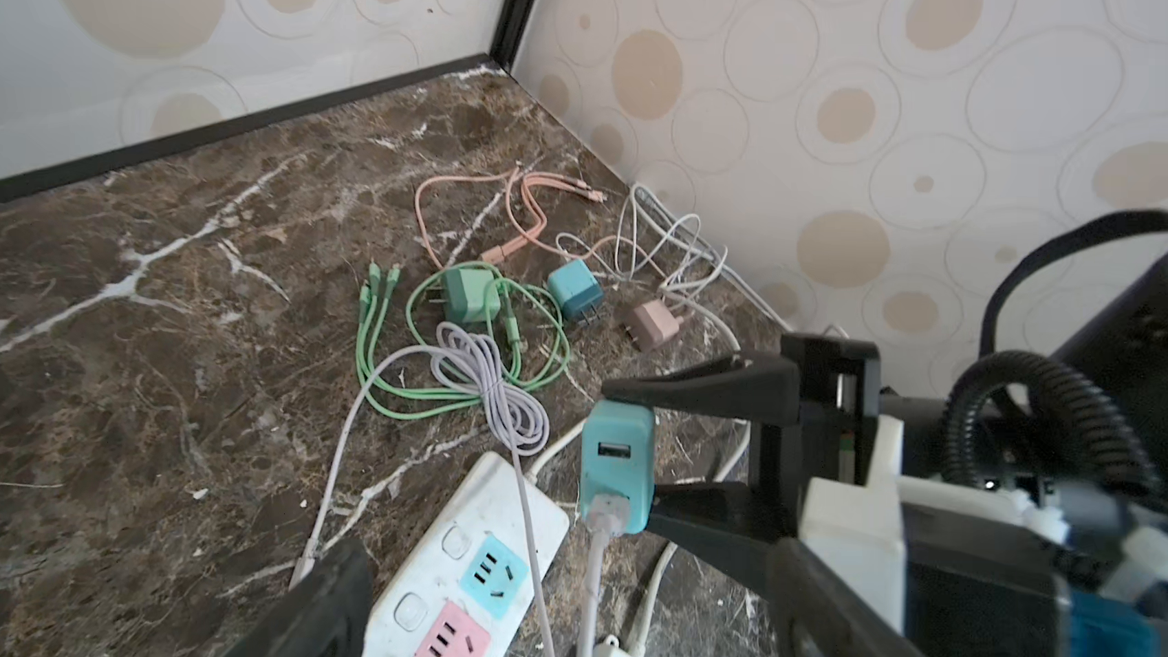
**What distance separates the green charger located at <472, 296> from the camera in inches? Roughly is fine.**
16 in.

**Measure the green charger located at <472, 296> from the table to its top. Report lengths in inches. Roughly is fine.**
1 in.

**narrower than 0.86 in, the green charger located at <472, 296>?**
No.

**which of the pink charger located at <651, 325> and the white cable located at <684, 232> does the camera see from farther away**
The white cable.

